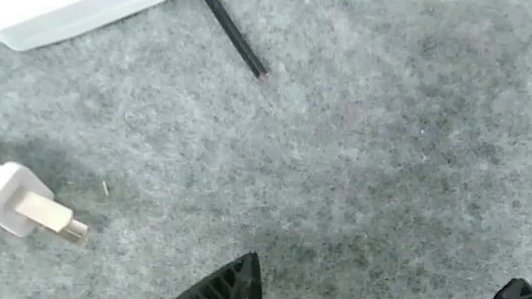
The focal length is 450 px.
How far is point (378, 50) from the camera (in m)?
0.147
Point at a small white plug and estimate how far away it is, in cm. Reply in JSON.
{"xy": [8, 194], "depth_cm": 10.9}
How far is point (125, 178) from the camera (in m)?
0.133
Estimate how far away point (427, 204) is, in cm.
14.6
